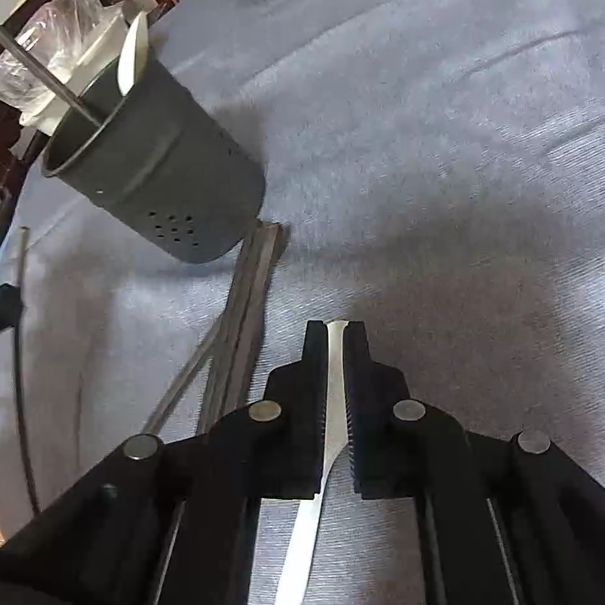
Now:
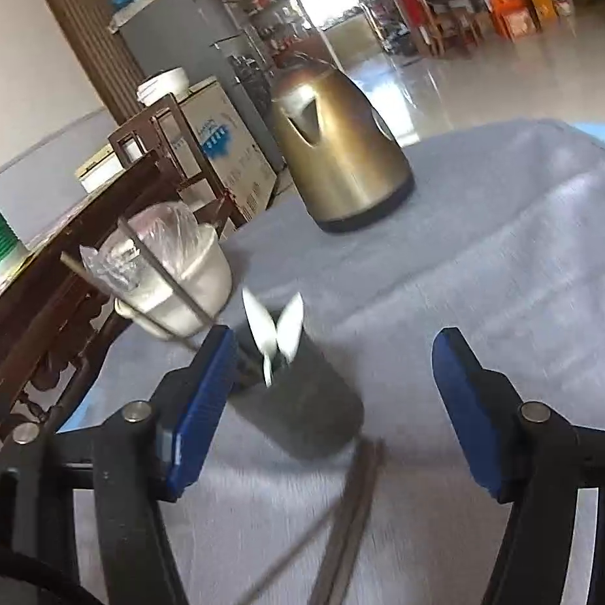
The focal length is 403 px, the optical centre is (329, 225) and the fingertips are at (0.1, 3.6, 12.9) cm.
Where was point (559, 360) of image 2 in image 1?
[544, 118]
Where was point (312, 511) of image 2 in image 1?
[197, 327]
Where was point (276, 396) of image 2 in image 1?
[112, 159]
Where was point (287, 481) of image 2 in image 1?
[168, 293]
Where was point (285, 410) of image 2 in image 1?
[132, 182]
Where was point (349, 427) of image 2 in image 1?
[239, 207]
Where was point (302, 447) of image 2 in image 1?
[175, 241]
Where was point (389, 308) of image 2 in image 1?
[312, 55]
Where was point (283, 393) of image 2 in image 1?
[123, 155]
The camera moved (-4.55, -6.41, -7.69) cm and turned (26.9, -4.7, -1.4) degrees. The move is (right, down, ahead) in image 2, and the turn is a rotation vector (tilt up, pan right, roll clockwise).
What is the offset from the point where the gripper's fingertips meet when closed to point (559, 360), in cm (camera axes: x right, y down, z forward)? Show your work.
Match in image 1: (544, 118)
Lens distortion: too large to triangulate
Depth by eye ≈ 23.9 cm
Right of the camera ≈ 16.3 cm
Down from the camera ≈ 9.5 cm
From the fingertips = (right, down, depth) - fingertips = (16.3, 9.5, 23.9) - (0.1, 3.6, 12.9) = (16.2, 5.9, 11.0) cm
Between the fingers? no
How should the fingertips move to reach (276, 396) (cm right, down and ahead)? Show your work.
Match in image 1: (112, 159)
Lens distortion: too large to triangulate
Depth by eye ≈ 23.2 cm
Right of the camera ≈ -3.3 cm
Down from the camera ≈ 10.6 cm
From the fingertips = (right, down, depth) - fingertips = (-3.3, 10.6, 23.2) - (0.1, 3.6, 12.9) = (-3.4, 7.0, 10.3) cm
Between the fingers? no
